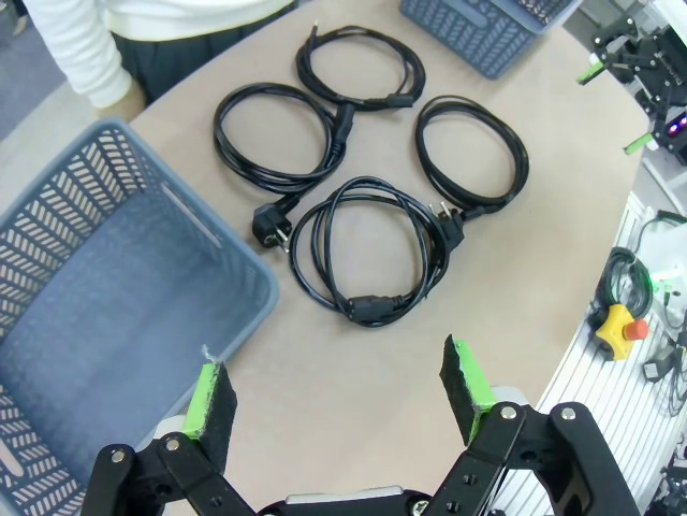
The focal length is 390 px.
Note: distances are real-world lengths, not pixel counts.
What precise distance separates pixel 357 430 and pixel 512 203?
341mm

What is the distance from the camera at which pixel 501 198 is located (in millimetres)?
459

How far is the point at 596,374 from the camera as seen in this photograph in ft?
1.981

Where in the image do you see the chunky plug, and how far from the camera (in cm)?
[371, 306], 37.6 cm

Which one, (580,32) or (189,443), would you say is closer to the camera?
(189,443)

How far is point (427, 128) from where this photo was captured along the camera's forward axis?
18.98 inches

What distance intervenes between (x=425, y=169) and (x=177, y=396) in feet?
1.228

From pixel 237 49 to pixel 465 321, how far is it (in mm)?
456

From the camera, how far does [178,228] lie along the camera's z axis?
15.12 inches

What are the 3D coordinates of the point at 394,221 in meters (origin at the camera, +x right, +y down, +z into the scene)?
(0.055, -0.048, 0.438)

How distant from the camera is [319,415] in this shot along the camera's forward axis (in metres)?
0.369

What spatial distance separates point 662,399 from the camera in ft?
2.057

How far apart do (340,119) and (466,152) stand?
0.177 meters

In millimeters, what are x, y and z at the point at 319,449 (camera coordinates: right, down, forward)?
(-27, 186, 360)

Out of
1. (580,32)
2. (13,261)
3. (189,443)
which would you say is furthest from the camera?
(580,32)

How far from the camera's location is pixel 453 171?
472 mm

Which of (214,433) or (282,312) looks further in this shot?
(282,312)

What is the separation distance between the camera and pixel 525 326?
0.438 metres
